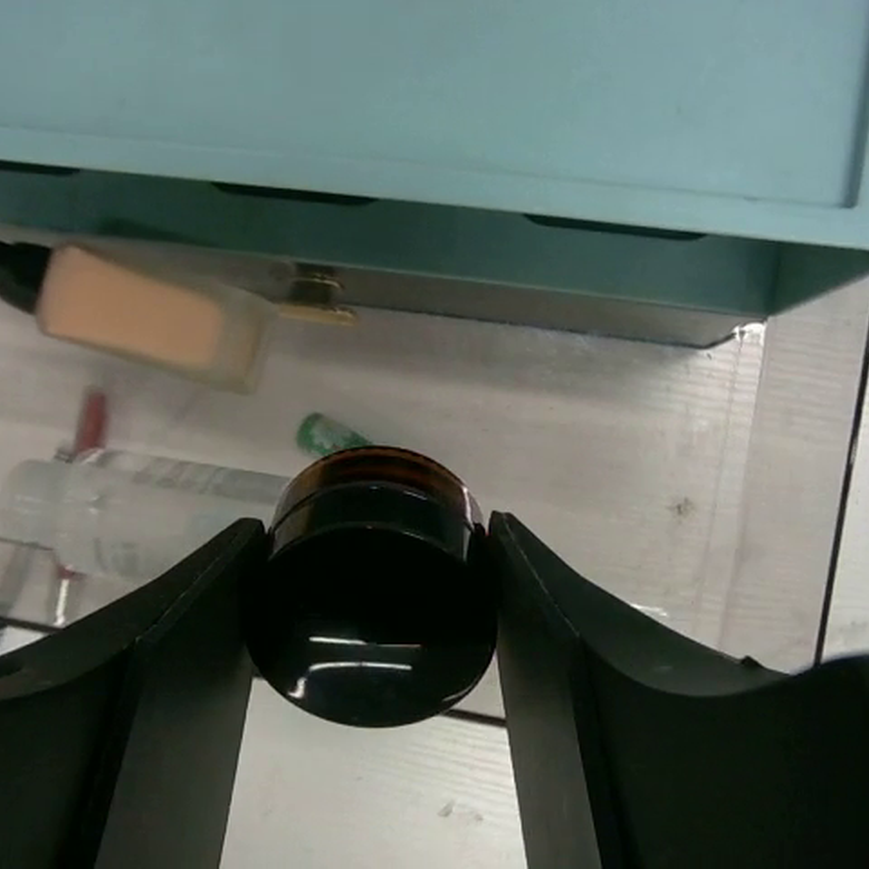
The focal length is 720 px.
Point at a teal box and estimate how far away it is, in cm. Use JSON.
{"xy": [364, 91], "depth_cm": 16.7}
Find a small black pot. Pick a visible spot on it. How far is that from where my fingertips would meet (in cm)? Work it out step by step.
Where the fingertips would meet: at (376, 532), depth ≈ 14.9 cm
Small black pot: at (368, 625), depth ≈ 12.7 cm
Ahead = object depth − fingertip depth = 12.7 − 14.9 = -2.2 cm
Right of the fingertips ≈ -0.1 cm
Down from the fingertips ≈ 1.4 cm
Straight-line distance = √(ahead² + right² + down²) = √((-2.2)² + (-0.1)² + 1.4²) = 2.6 cm
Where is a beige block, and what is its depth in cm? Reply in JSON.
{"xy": [149, 314], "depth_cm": 21.8}
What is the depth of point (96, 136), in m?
0.17
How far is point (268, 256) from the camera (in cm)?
24.6
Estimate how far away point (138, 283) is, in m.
0.22
